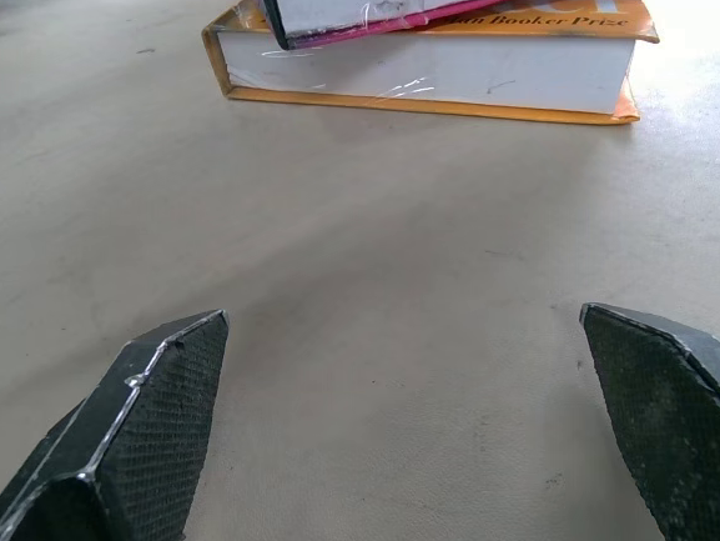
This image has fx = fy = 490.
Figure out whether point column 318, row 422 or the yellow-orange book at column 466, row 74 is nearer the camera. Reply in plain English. Comparing how far the yellow-orange book at column 466, row 74 and point column 318, row 422 are from the camera, the nearer is point column 318, row 422.
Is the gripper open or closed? The gripper is open, with its jaws wide apart.
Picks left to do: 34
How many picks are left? 34 picks
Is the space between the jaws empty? Yes, it's empty.
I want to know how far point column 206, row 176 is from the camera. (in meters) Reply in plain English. Point column 206, row 176 sits 0.166 meters from the camera.
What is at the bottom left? A black gripper finger
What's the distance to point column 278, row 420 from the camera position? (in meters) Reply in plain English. Along the camera's viewing axis, point column 278, row 420 is 0.101 meters out.
